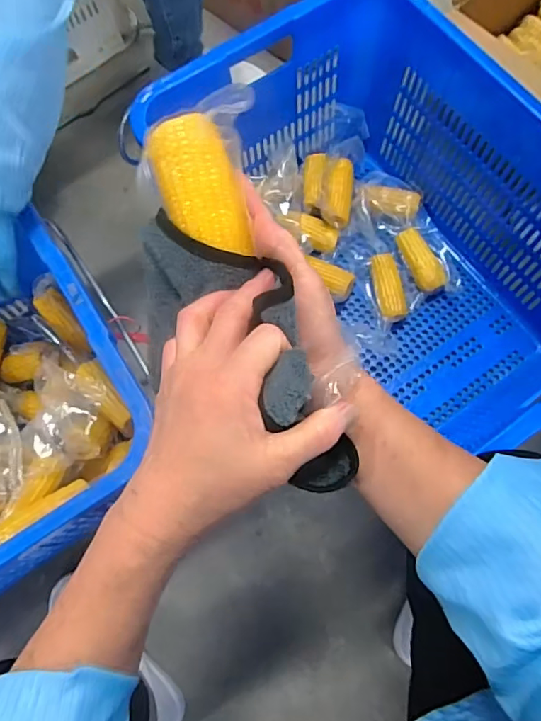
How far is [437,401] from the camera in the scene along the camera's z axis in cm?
83.3

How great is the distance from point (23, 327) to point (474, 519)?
30.73 inches

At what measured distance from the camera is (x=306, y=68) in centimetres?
77.9

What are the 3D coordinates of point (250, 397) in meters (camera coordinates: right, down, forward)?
(-0.011, 0.020, 0.283)

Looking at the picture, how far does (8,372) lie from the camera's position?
0.803 m

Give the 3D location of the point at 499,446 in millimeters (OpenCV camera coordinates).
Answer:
(230, 86, 527)

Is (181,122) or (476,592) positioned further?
(181,122)

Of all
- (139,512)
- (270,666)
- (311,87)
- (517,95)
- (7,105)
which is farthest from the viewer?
(311,87)

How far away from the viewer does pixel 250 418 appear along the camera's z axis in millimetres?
281

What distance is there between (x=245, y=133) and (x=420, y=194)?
311 mm

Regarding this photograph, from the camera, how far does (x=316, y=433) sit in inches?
11.36

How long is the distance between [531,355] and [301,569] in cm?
49.5

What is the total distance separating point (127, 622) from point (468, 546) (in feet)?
0.622

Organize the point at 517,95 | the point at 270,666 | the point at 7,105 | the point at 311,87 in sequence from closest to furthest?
the point at 7,105, the point at 517,95, the point at 270,666, the point at 311,87

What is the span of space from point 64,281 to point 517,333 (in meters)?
0.692

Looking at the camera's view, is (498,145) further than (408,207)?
No

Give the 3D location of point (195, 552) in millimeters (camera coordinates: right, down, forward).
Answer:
(-110, 283, 772)

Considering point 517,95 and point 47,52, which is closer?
point 47,52

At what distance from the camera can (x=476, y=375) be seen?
0.850m

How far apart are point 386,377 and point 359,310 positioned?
0.397 ft

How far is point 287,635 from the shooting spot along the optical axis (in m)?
0.751

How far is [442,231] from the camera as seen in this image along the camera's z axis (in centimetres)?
90.2

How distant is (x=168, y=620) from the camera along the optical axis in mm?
739
